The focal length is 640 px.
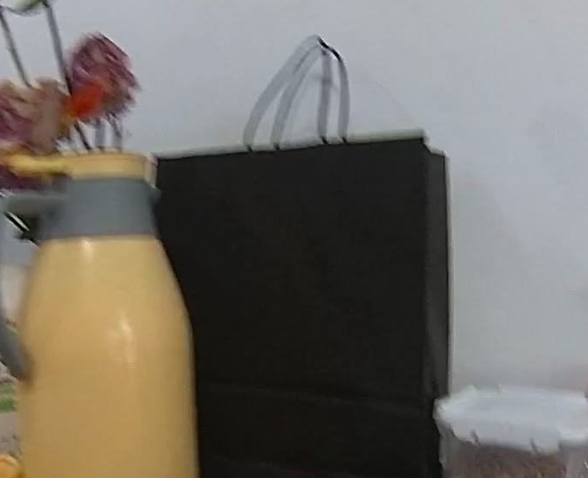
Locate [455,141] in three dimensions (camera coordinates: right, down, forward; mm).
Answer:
(145, -94, 573)

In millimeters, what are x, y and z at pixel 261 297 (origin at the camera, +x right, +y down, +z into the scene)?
(-27, 48, 527)

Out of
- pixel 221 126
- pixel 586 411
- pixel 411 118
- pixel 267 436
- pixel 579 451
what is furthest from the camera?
pixel 221 126

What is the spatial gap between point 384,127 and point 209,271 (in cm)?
21.1

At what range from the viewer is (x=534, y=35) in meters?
0.548

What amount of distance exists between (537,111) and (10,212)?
43.8 cm

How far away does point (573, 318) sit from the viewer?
0.528m

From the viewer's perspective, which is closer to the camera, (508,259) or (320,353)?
(320,353)

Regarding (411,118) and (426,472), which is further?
(411,118)

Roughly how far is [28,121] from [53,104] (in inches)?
1.04

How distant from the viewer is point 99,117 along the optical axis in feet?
1.521

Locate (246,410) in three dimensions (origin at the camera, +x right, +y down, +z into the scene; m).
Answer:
(-0.040, 0.142, 0.522)

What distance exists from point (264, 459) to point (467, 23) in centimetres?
43.7

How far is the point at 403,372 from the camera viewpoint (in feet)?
1.532

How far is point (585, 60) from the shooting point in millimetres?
530

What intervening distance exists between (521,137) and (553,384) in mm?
224

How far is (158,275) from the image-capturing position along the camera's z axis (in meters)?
0.455

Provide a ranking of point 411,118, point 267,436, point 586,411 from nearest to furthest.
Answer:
point 586,411 < point 267,436 < point 411,118

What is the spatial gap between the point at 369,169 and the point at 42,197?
0.778 ft

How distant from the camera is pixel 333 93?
0.615m

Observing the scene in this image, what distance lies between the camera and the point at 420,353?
0.462 m

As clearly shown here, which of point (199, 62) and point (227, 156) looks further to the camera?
point (199, 62)

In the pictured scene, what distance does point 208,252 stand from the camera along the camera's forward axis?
552 mm
